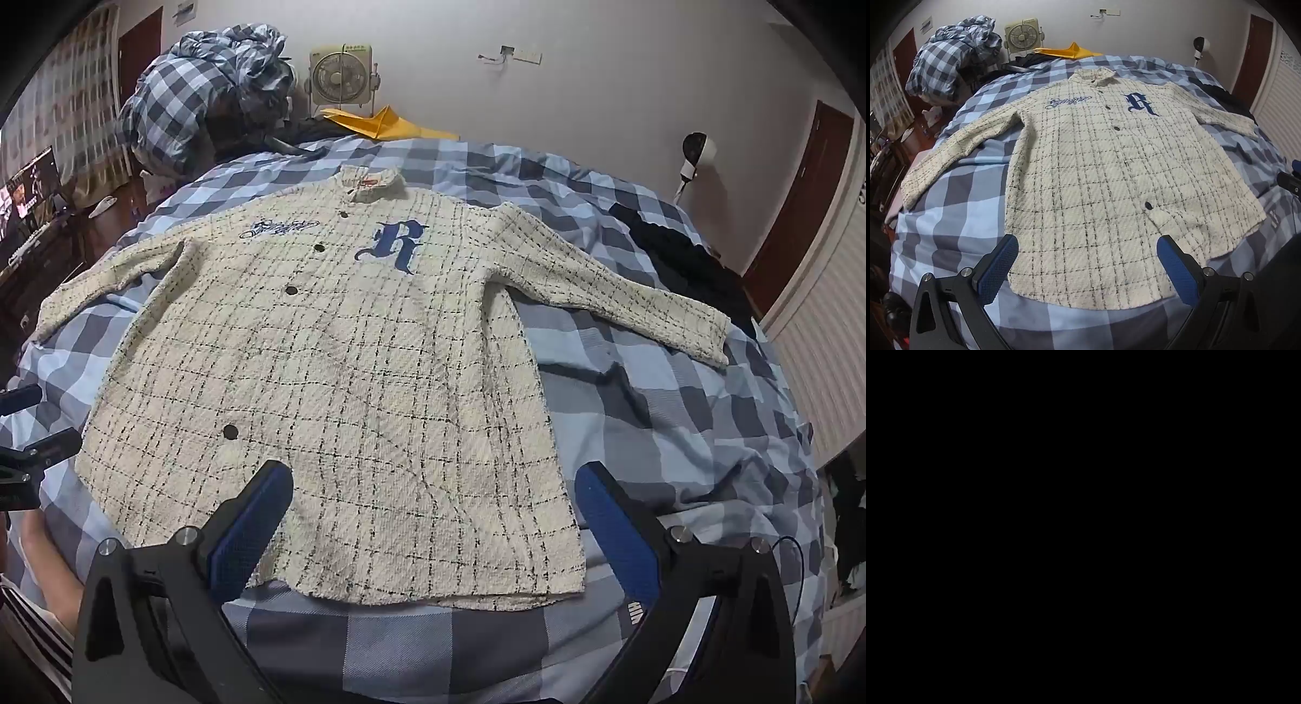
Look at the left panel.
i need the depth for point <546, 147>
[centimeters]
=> 168.5 cm
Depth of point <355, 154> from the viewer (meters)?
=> 0.760 m
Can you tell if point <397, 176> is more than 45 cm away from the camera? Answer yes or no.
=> yes
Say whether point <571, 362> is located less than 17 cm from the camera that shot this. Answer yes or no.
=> no
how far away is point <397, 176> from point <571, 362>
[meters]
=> 0.492 m
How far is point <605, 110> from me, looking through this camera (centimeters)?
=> 139.1 cm
